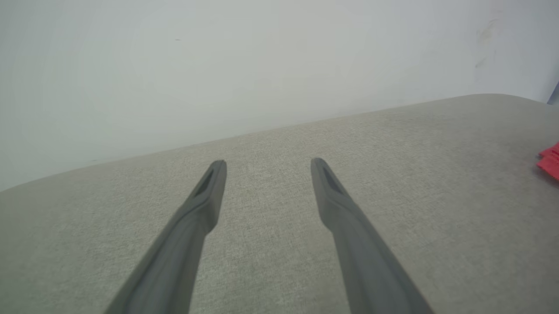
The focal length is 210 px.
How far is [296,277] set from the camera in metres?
0.16

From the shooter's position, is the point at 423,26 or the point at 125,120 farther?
the point at 423,26

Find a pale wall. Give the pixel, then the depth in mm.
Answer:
(218,65), 468 mm

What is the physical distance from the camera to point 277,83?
0.52 m

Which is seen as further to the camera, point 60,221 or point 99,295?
point 60,221

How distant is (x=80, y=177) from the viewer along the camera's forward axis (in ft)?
1.04

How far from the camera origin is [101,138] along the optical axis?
48.3 cm

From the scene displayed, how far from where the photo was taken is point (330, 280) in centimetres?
15.5

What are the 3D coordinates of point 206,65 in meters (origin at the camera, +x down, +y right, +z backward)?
(-0.187, -0.159, -0.463)

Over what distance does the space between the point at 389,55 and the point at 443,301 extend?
1.876 feet

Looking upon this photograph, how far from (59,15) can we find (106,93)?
0.15 meters

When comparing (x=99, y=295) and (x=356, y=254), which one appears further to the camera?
(x=99, y=295)

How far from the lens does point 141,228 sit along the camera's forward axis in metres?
0.21

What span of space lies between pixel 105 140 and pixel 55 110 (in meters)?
0.11

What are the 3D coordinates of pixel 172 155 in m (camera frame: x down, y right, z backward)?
(0.006, -0.175, -0.346)

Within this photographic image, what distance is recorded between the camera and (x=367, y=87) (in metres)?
0.58

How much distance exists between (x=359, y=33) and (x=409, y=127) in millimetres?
292

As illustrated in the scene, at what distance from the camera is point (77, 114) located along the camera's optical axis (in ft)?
1.47

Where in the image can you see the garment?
(551, 161)
